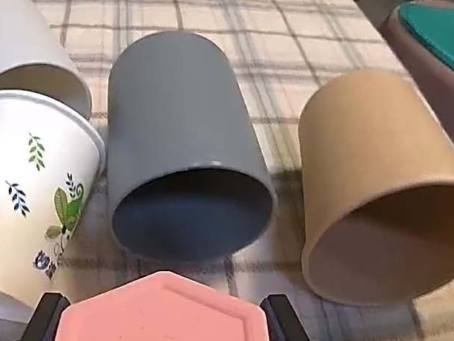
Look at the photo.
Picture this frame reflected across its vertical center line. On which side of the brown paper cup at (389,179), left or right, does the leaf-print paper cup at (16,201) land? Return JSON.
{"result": "right"}
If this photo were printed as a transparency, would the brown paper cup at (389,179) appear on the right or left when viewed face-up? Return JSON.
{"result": "right"}
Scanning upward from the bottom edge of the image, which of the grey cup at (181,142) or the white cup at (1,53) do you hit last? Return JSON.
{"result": "the white cup"}
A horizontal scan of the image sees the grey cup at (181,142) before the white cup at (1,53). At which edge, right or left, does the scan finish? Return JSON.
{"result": "left"}
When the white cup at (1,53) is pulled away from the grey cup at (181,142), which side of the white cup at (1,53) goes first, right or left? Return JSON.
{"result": "left"}
